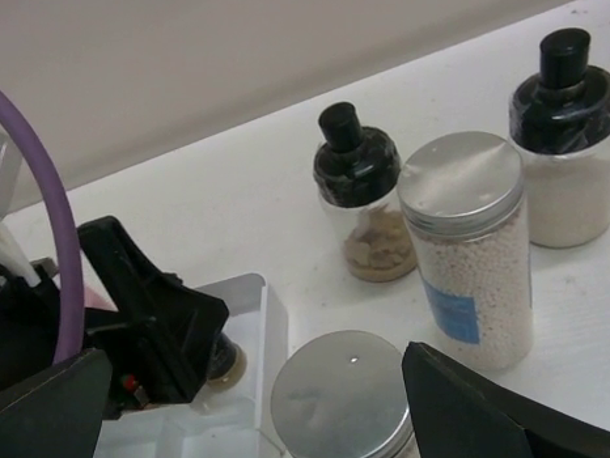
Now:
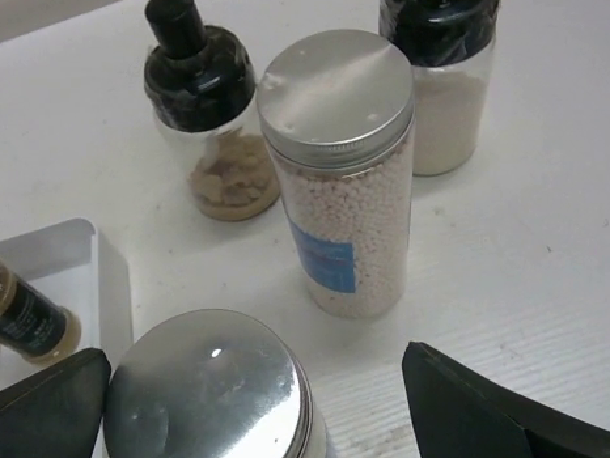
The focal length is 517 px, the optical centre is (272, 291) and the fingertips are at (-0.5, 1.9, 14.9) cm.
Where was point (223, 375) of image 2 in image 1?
[357, 376]
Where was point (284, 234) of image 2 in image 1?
[421, 294]
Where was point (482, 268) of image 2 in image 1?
out of view
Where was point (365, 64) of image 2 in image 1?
[483, 158]
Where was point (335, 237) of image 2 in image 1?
[459, 292]
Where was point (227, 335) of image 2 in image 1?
[362, 349]
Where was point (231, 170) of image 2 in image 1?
[379, 239]
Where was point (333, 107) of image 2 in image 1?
[455, 189]
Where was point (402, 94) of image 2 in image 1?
[511, 179]
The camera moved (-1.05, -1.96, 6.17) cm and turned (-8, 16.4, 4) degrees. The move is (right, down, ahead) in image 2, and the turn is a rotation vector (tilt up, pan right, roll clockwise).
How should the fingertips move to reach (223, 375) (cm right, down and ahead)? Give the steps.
In image 1: (357, 376)
Lens distortion: small
Corrected for the turn = (357, 376) rotated by (8, -16.4, -4) degrees = (211, 301)
Shift in y = 301 - 375 = -74 px
Pixels from centre = 301 - 291 = 10 px
Depth = (focal length * move down - pixels from centre * move ahead) / shift = (517 * (-1.96) - 10 * 6.17) / (-74) = (-1013.32 - 61.7) / (-74) = -1075.02 / (-74) = 14.5 cm
Right of the camera = (x - centre x) * depth / focal length = (223 - 272) * 14.5 / 517 = -1.4 cm
Down from the camera = (y - centre y) * depth / focal length = (375 - 291) * 14.5 / 517 = 2.4 cm
Offset = (right, down, depth) - fingertips = (-1.4, 2.4, 14.5) - (-0.5, 1.9, 14.9) = (-0.9, 0.5, -0.4) cm
Between the fingers? yes
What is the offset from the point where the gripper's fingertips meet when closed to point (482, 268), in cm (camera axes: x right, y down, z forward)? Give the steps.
In image 1: out of view, so can't triangulate
Estimated depth: about 30.0 cm
Right of the camera = (x - centre x) * depth / focal length = (482 - 272) * 30.0 / 517 = 12.2 cm
Down from the camera = (y - centre y) * depth / focal length = (268 - 291) * 30.0 / 517 = -1.3 cm
Offset = (right, down, depth) - fingertips = (12.2, -1.3, 30.0) - (-0.5, 1.9, 14.9) = (12.7, -3.2, 15.1) cm
Between the fingers? no
